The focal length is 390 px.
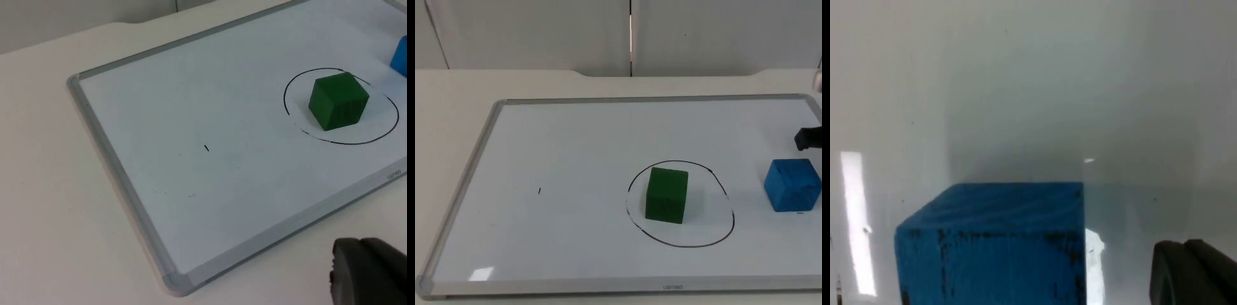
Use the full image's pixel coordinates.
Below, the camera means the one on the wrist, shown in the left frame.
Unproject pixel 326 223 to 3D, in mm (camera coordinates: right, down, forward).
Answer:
(133, 71, 434)

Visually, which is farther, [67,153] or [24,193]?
[67,153]

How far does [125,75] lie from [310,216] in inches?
14.14

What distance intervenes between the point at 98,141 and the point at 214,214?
196 mm

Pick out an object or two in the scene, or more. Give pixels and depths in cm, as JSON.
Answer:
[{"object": "green cube", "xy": [338, 100], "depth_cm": 48.2}]

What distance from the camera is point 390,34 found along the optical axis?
658 mm

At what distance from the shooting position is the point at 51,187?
0.479m

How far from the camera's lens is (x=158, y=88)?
590 mm

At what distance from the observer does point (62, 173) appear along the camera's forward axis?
0.493 m

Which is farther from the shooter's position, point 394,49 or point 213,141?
point 394,49

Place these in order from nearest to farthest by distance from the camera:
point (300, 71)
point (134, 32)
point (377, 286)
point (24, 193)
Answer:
1. point (377, 286)
2. point (24, 193)
3. point (300, 71)
4. point (134, 32)

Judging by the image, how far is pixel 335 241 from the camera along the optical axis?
1.359 ft

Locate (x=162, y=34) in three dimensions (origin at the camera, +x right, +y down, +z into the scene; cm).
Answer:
(-7.7, -22.1, 69.2)

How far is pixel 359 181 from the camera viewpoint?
46.7 centimetres

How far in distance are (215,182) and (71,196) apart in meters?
0.174

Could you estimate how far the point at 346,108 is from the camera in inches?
19.36

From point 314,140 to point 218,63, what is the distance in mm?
210

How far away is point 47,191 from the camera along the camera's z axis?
476 mm
